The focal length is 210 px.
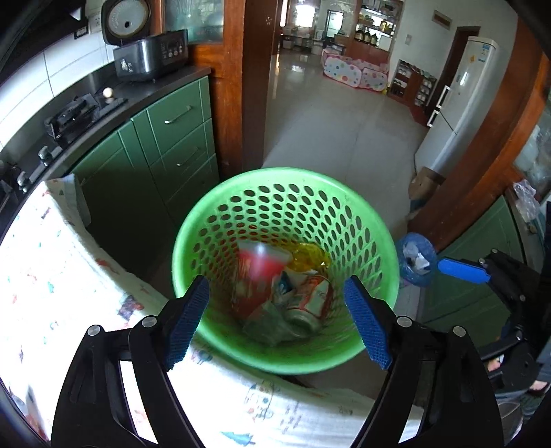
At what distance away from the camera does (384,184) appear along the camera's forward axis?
1.49 m

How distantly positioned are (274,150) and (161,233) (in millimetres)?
1055

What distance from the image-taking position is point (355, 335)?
196mm

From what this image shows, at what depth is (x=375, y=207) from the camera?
52.88 inches

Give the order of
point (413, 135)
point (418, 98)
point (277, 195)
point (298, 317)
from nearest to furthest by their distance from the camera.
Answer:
point (298, 317) < point (277, 195) < point (413, 135) < point (418, 98)

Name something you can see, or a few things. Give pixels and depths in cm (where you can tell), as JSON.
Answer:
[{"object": "yellow wrapper", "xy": [310, 257], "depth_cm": 41.3}, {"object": "rice cooker", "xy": [148, 44]}, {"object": "patterned cloth", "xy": [69, 275]}]

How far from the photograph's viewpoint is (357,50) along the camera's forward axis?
3.03 meters

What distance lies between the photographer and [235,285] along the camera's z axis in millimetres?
310

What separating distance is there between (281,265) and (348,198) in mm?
142

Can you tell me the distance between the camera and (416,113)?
2633mm

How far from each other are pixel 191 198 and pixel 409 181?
1674 millimetres

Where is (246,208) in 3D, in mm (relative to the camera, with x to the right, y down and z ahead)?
(-49, -22, 332)

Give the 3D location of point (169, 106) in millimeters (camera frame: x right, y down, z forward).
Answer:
(-380, -409, 601)

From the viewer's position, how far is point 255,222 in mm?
367

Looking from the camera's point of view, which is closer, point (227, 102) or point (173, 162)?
point (173, 162)

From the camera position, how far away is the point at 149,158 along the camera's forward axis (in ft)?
2.06

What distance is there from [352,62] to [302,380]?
4.20m

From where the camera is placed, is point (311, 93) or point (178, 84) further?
point (311, 93)
